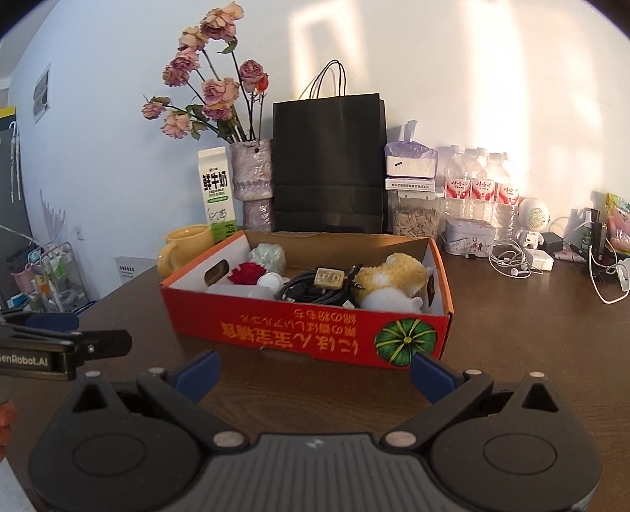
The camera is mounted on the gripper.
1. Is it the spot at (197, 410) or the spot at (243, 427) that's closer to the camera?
The spot at (197, 410) is closer to the camera.
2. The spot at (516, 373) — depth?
I'd estimate 252 millimetres.
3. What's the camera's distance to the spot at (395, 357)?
I'd say 274 millimetres.
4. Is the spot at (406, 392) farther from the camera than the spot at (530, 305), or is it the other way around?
The spot at (530, 305), it's more distant.
